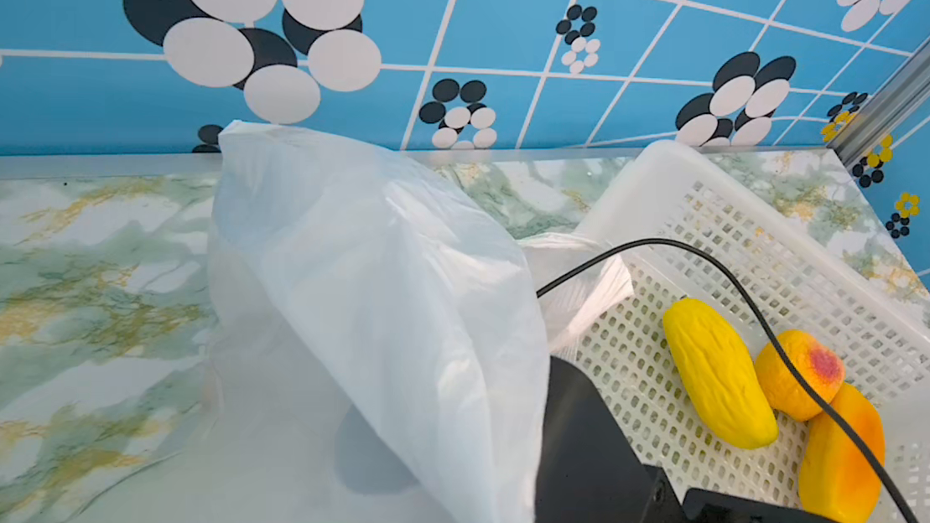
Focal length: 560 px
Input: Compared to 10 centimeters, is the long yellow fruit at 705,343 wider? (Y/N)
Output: N.
